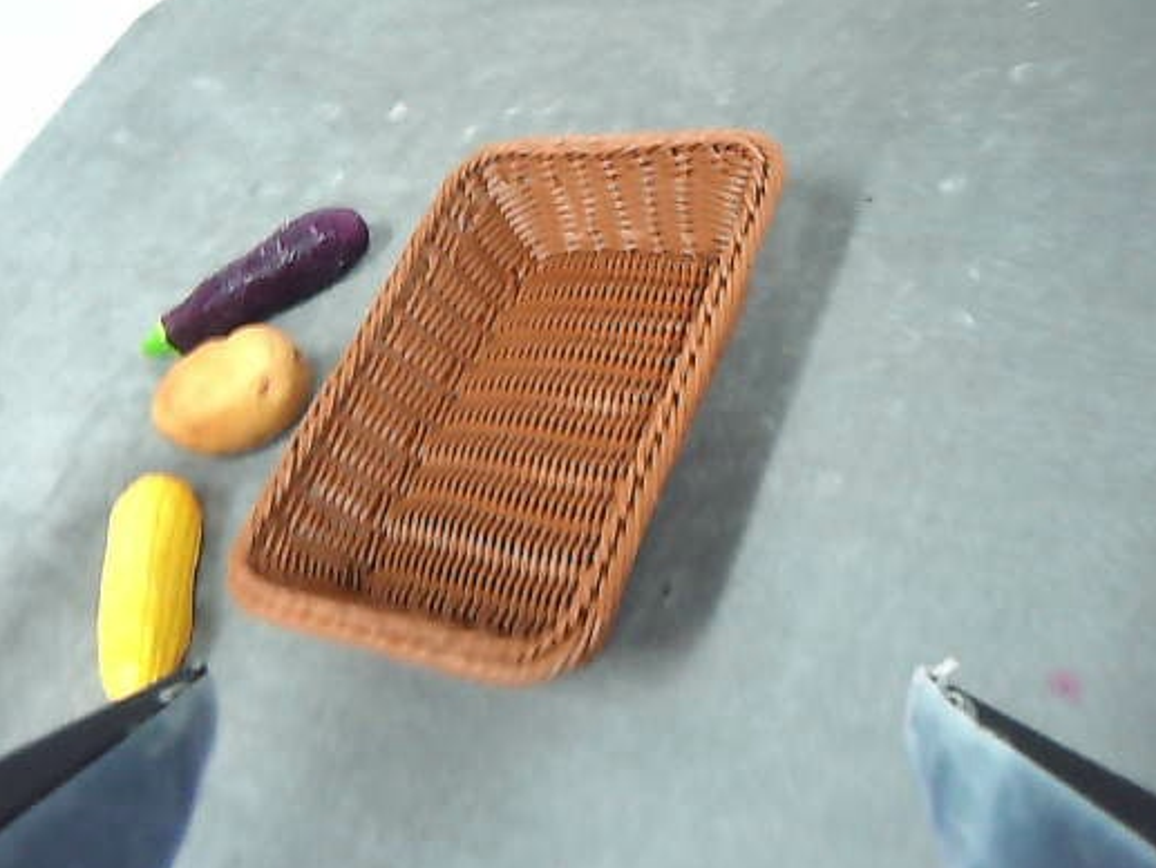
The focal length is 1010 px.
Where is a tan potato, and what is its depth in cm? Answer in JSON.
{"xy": [235, 390], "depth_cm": 55.1}
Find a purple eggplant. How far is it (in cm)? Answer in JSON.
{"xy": [267, 276], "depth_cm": 62.6}
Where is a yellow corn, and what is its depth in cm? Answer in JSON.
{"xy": [148, 582], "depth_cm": 51.0}
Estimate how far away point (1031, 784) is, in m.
0.104
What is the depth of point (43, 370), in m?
0.710
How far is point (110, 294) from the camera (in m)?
0.733
